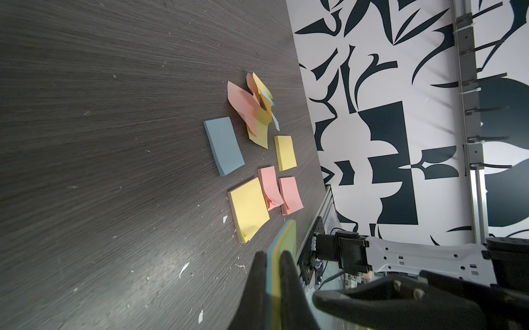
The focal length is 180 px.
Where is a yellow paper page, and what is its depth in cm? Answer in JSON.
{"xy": [247, 200], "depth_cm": 30.0}
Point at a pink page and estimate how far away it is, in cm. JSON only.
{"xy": [267, 173], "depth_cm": 36.7}
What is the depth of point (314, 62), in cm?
71.3
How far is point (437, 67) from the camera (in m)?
0.56
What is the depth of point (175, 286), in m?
0.19
